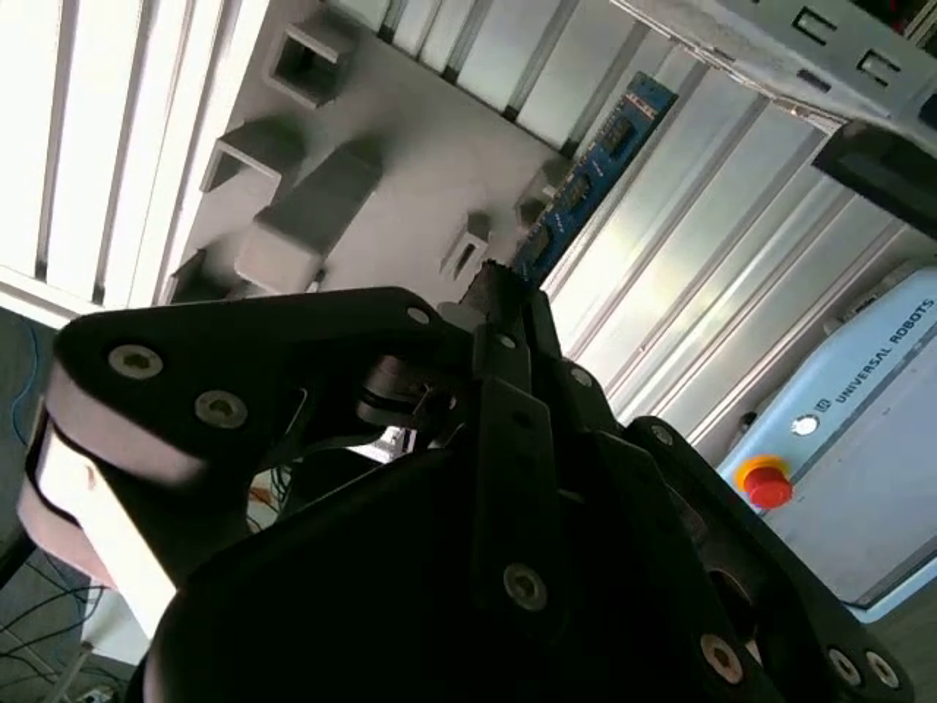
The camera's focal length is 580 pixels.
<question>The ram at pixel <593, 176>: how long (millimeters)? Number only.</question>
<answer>58</answer>
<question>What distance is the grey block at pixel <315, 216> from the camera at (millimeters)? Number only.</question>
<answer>255</answer>
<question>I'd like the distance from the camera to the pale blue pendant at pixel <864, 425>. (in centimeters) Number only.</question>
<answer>38.8</answer>
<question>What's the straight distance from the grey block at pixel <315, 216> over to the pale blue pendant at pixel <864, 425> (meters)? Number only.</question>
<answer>0.377</answer>
